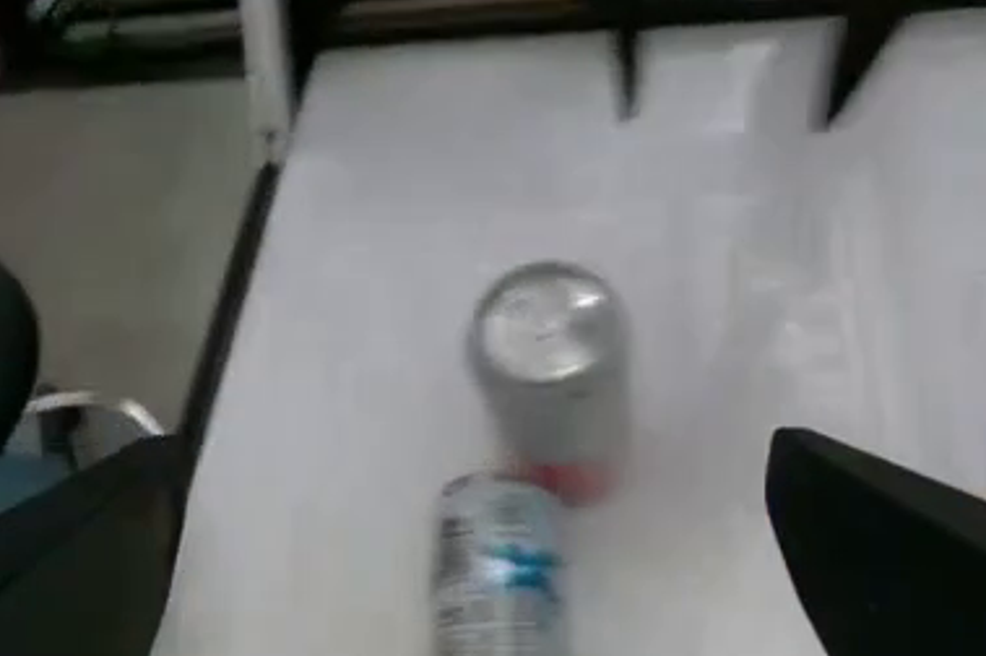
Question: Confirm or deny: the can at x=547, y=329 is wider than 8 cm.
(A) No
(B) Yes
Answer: A

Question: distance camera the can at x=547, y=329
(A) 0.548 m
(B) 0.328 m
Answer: B

